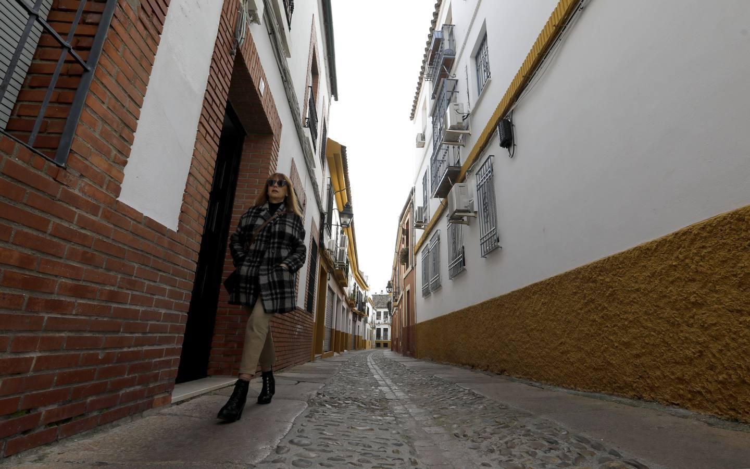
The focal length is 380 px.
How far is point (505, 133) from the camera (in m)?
4.801
